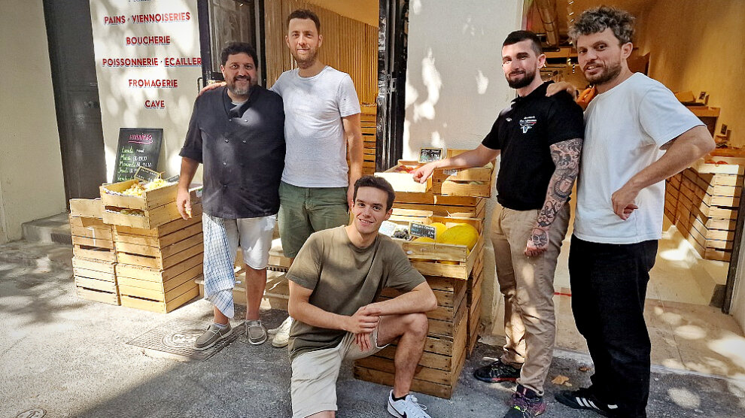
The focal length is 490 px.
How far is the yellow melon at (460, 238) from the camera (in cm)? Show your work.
Opposite edges: (438, 235), (475, 244)
Real span ≈ 26.3 cm
Span in the image = sqrt((475 - 438)^2 + (244 - 235)^2) = 38 px
Distance = focal length * real span / span in the image = 490 * 26.3 / 38 = 339.1 cm
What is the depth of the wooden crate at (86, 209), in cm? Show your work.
Opposite edges: (69, 208), (102, 208)
Real span ≈ 32.1 cm
Span in the image = 102 - 69 = 33 px
Distance = focal length * real span / span in the image = 490 * 32.1 / 33 = 476.6 cm
